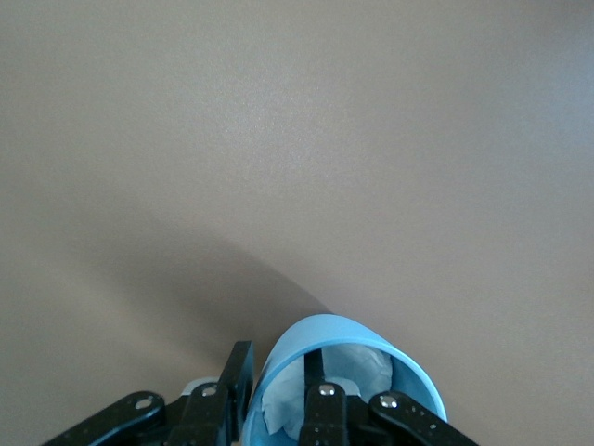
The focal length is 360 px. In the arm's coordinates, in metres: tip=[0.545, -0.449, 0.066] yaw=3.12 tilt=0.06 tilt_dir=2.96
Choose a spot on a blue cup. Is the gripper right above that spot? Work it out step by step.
Blue cup: pixel (310, 339)
Going straight down, the gripper lands at: (277, 359)
Offset right in the picture ≈ 0.015 m
Offset up in the picture ≈ 0.013 m
Picture right, in the arm's axes = (cos(yaw), sin(yaw)) = (cos(3.12), sin(3.12)) = (-1.000, 0.022)
Picture up, in the arm's axes = (-sin(yaw), cos(yaw)) = (-0.022, -1.000)
Move = offset right × picture right + offset up × picture up = 0.015 × (-1.000, 0.022) + 0.013 × (-0.022, -1.000) = (-0.015, -0.013) m
Target = tip + move = (0.545, -0.449) + (-0.015, -0.013) = (0.530, -0.462) m
Distance to move = √((-0.015)² + (-0.013)²) = 0.01985 m
Lined up (within 0.02 m)? 0.01985 < 0.02, so yes
